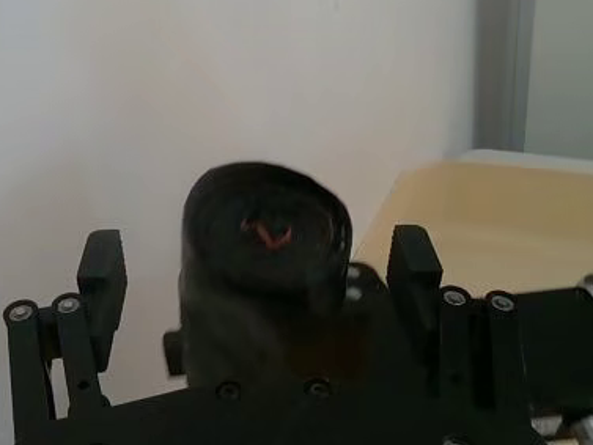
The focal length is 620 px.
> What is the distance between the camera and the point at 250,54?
322 millimetres.
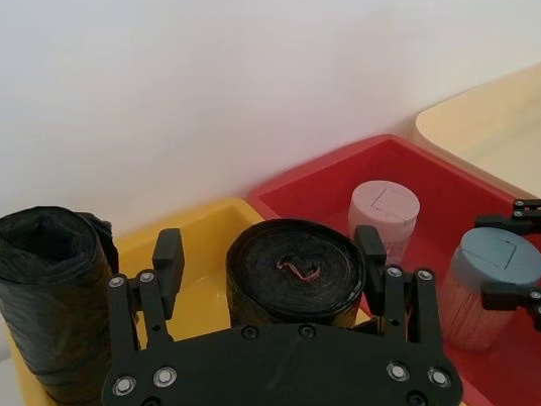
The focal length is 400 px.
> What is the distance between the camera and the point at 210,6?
240 millimetres.
